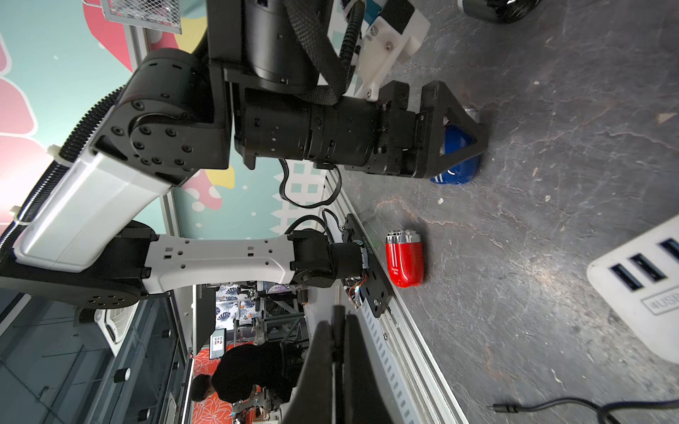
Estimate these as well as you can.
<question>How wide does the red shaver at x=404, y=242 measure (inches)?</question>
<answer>1.8</answer>
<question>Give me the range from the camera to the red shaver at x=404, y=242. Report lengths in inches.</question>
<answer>11.9</answer>
